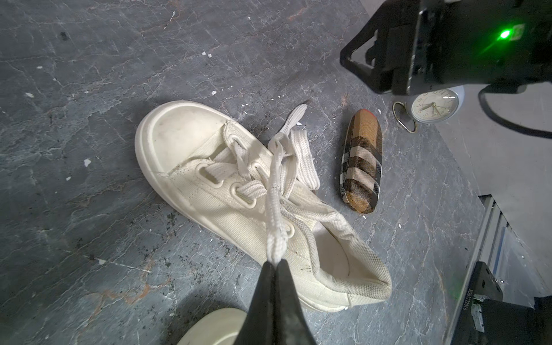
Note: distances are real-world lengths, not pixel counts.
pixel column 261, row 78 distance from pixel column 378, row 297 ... 271 mm
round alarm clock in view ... yes
